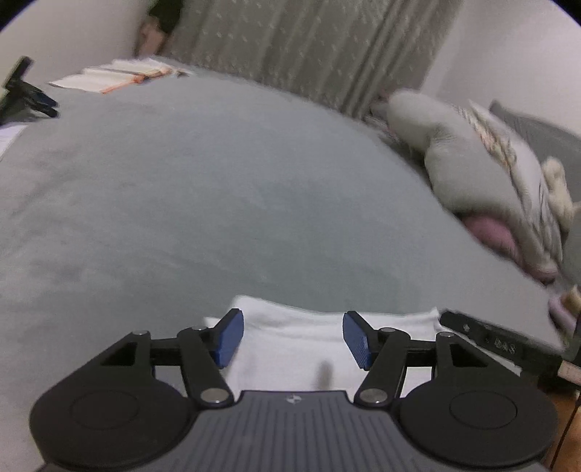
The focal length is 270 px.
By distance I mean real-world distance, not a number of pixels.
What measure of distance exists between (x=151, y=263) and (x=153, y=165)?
180mm

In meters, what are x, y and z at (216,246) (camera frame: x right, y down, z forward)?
(-0.073, -0.006, 0.250)

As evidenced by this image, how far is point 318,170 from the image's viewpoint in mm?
493

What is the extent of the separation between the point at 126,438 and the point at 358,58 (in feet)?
8.426

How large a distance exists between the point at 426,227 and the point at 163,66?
121.9 centimetres

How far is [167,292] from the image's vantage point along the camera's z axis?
0.632 ft

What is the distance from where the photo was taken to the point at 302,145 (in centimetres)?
58.4

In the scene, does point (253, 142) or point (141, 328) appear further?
point (253, 142)

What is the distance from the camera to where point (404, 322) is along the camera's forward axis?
0.257 m

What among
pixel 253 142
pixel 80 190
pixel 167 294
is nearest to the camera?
pixel 167 294

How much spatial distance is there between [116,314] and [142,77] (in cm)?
92.0

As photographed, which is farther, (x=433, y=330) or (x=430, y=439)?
(x=433, y=330)

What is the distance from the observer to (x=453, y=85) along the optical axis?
1.815m

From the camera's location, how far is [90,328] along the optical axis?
0.468ft

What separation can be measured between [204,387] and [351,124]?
4.261ft

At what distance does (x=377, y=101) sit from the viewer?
2.086m

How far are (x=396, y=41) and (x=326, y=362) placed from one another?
2589 millimetres

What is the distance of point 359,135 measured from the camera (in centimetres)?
100.2

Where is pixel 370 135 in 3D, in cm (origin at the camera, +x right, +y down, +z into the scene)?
(35.4, -53.5, 111.9)

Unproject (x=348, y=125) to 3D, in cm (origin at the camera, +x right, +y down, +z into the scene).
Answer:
(24.7, -57.0, 109.7)

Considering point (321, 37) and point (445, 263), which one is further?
point (321, 37)

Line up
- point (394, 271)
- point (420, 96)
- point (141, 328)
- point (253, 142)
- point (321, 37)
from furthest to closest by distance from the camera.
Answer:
point (321, 37), point (420, 96), point (253, 142), point (394, 271), point (141, 328)

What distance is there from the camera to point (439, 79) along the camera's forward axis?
1933mm
